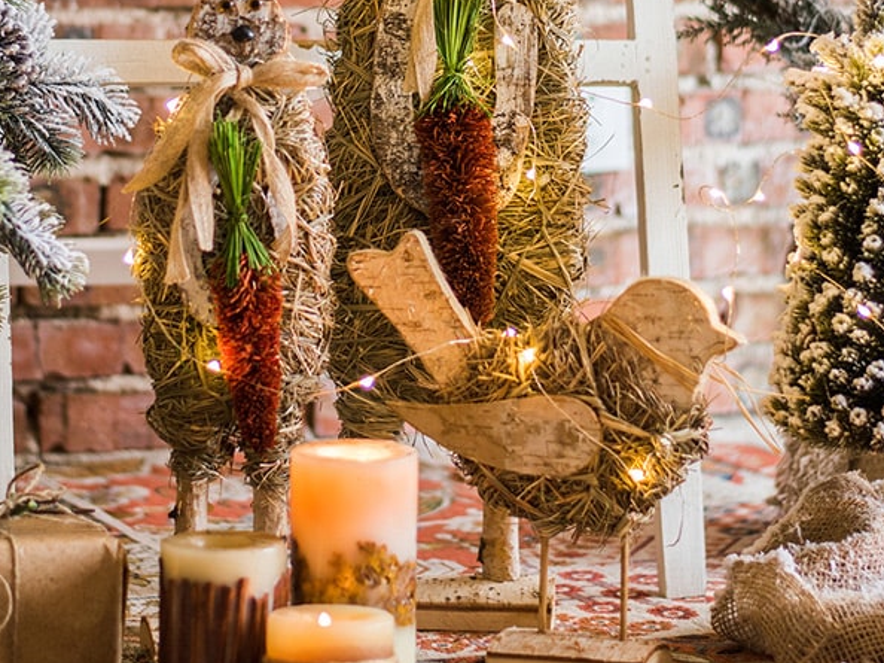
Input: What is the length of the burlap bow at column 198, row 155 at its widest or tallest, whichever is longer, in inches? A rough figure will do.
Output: around 6 inches
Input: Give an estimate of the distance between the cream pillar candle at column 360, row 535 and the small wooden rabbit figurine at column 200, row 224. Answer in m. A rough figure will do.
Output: around 0.24 meters
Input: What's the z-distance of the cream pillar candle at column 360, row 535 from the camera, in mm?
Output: around 1648 millimeters
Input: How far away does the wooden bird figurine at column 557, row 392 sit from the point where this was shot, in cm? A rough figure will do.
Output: around 175 centimeters
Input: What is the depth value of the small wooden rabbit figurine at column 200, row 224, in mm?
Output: around 1739 millimeters
